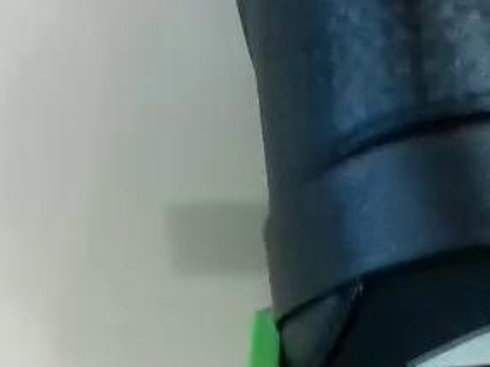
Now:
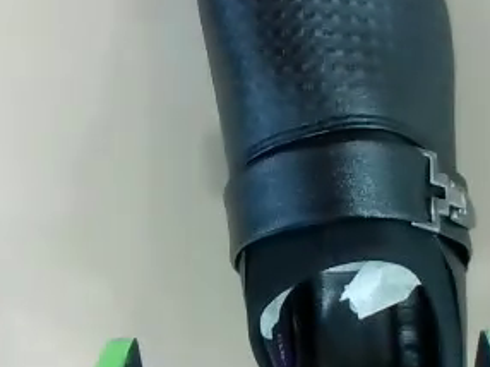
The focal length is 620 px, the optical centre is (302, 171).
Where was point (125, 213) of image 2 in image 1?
[81, 172]
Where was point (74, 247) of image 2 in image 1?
[6, 206]
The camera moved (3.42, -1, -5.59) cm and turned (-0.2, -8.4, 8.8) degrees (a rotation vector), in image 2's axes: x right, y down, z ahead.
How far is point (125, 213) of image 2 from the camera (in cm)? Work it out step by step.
Same point in image 1: (81, 172)
Lens distortion: too large to triangulate
Estimated depth ~ 27.0 cm
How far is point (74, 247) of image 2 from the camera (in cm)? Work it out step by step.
Same point in image 1: (6, 206)
Lens distortion: too large to triangulate
Estimated depth ~ 27.9 cm
